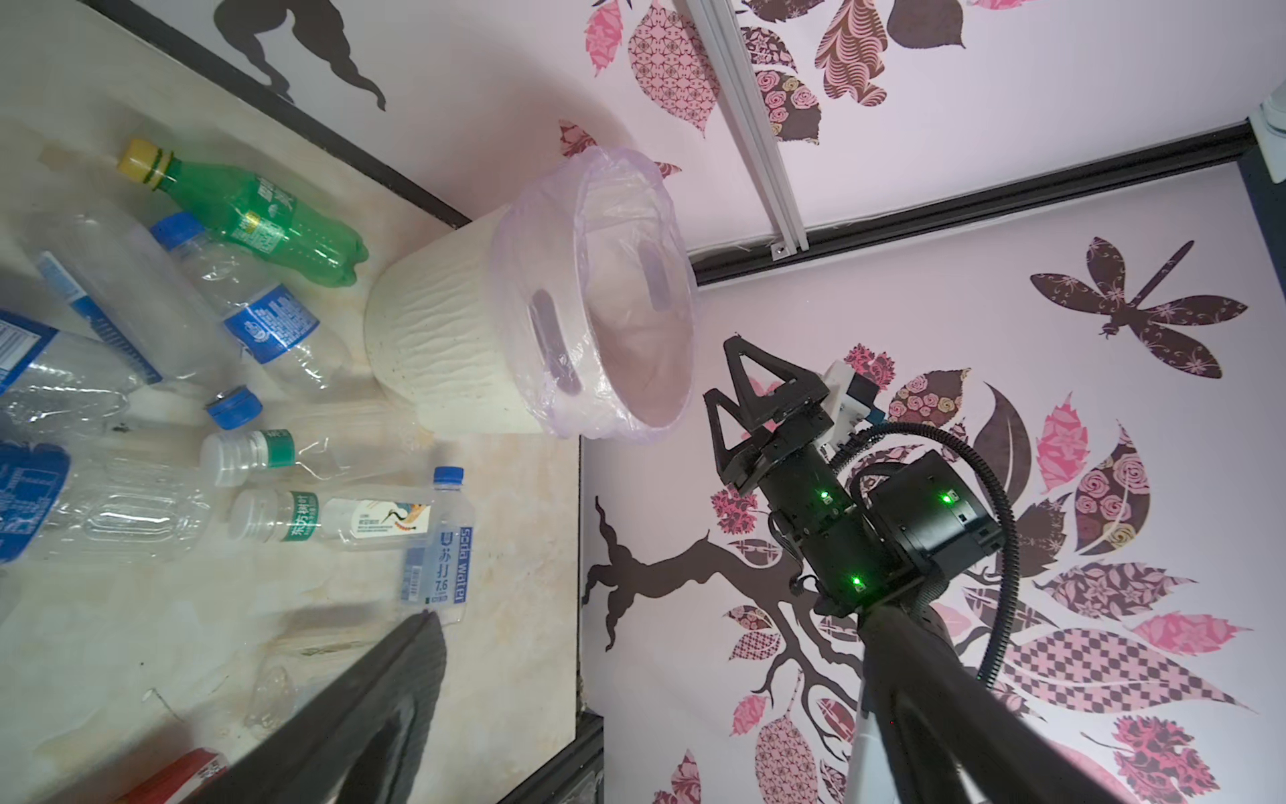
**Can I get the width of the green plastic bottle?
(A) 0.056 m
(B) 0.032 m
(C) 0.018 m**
(A) 0.056 m

